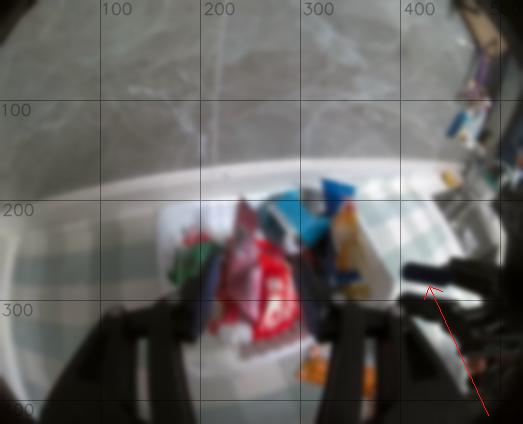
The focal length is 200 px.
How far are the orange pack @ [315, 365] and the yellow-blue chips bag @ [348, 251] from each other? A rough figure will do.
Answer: 158 mm
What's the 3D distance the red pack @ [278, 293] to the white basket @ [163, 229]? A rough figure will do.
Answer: 169 mm
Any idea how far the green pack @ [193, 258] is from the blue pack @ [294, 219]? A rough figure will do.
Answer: 134 mm
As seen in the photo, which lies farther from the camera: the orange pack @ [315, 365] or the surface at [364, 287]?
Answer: the surface at [364, 287]
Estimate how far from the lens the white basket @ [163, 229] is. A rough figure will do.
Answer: 249 mm
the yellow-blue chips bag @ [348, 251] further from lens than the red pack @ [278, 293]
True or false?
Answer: true
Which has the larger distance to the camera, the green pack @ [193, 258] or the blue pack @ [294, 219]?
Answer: the blue pack
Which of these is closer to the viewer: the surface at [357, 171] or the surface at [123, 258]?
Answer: the surface at [123, 258]
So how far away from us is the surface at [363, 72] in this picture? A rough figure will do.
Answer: 208 mm
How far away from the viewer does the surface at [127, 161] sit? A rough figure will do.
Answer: 216 mm
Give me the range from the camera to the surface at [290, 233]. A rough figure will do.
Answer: 251 mm
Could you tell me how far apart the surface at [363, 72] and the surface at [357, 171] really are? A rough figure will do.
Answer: 212 mm
